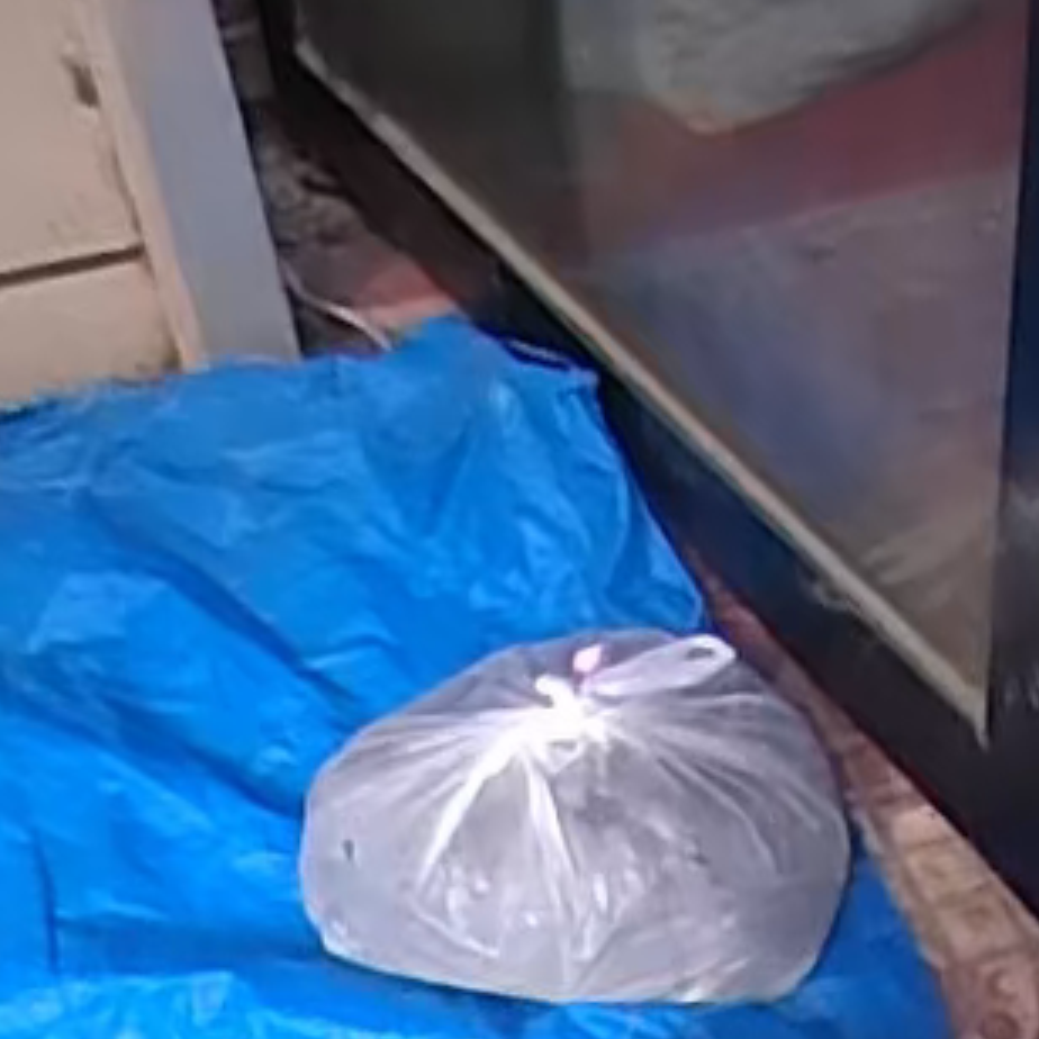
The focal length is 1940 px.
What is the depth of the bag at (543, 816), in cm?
101.3
